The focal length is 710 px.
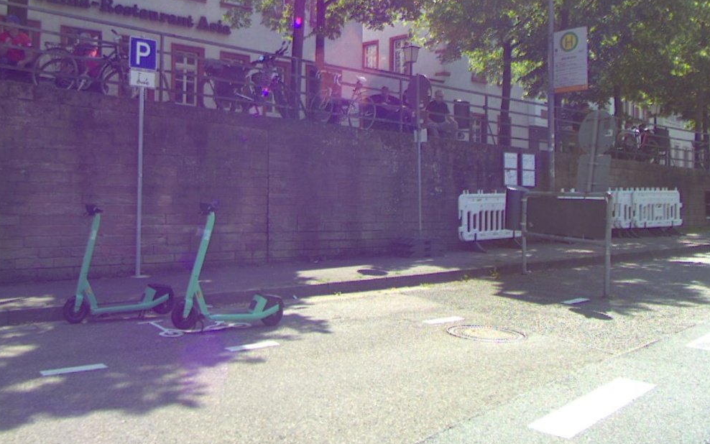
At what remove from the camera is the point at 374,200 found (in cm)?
1252

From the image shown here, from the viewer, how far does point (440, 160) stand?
13684 millimetres

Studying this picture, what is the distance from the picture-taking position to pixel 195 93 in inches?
409

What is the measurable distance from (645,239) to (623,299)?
7.61 m

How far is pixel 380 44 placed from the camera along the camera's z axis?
36805mm

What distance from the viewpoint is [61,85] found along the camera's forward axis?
30.5ft

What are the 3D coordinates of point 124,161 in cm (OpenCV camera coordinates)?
(-309, -77, 923)

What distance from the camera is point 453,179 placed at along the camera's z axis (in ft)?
45.8

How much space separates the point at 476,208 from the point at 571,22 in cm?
679

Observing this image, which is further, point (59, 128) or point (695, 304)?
point (695, 304)

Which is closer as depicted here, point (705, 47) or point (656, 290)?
point (656, 290)

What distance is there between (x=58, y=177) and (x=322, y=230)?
449cm

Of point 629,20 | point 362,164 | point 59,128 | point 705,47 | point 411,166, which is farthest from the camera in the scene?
point 705,47

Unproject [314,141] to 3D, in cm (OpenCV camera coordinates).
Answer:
(-67, -126, 1156)

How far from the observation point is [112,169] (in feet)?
29.9

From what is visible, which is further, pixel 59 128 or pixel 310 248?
pixel 310 248

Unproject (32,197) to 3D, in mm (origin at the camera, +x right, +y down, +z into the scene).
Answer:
(-3993, -270, 8362)

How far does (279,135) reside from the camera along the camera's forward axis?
36.2ft

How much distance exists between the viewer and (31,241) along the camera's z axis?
8.38m

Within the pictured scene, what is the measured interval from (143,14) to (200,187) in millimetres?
14662

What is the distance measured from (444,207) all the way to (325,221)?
291 centimetres

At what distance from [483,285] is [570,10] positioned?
10.7m

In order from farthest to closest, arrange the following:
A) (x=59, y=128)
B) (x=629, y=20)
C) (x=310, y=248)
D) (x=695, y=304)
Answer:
(x=629, y=20)
(x=310, y=248)
(x=695, y=304)
(x=59, y=128)
